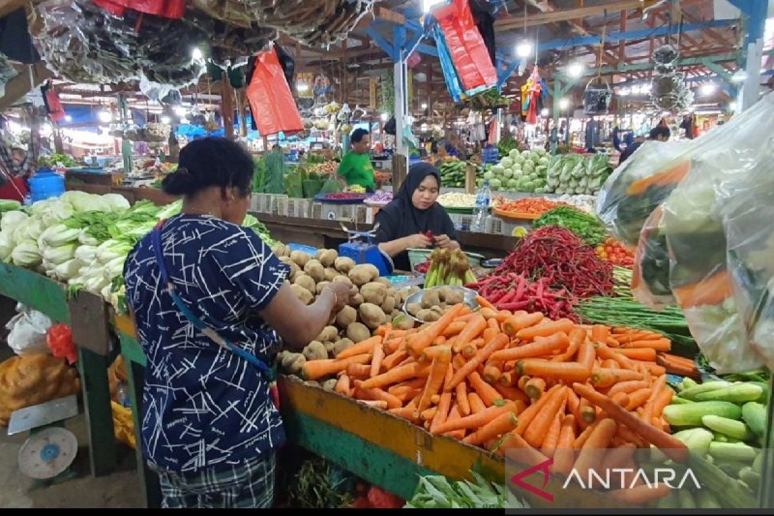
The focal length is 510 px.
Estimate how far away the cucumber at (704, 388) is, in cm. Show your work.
Edges: (682, 385), (732, 383)
True span ~ 17.6 cm
Apparent span = sqrt((732 - 682)**2 + (385 - 383)**2) = 50 px
Distance from the camera = focal length * true span / apparent span = 510 * 17.6 / 50 = 179.5 cm
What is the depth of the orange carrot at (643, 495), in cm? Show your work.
Edges: (612, 498), (670, 488)
True span ~ 16.3 cm
Apparent span = sqrt((670 - 612)**2 + (498 - 488)**2) = 59 px
Distance from the camera = focal length * true span / apparent span = 510 * 16.3 / 59 = 140.9 cm
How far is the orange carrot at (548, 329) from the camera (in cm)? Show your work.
Edges: (515, 335), (574, 323)
True span ~ 24.8 cm
Apparent span = sqrt((574 - 515)**2 + (335 - 323)**2) = 60 px
Distance from the camera = focal length * true span / apparent span = 510 * 24.8 / 60 = 210.8 cm
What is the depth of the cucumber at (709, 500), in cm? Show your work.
Edges: (697, 506), (722, 506)
True span ~ 7.0 cm
Apparent span = 722 - 697 = 25 px
Distance from the camera = focal length * true span / apparent span = 510 * 7.0 / 25 = 142.8 cm
